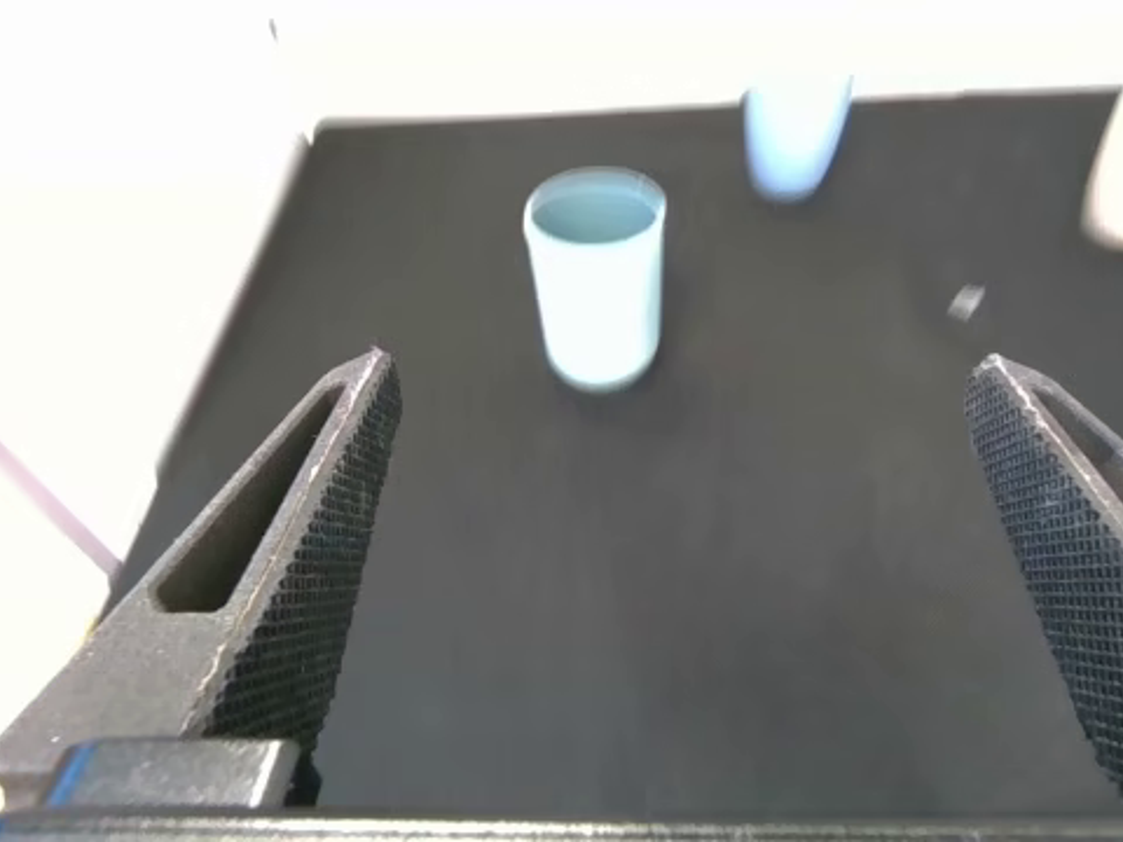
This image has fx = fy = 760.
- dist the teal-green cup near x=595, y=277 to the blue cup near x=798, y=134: 9.6 inches.
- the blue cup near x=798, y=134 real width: 2.6 inches.
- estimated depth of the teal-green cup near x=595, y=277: 14.5 inches.
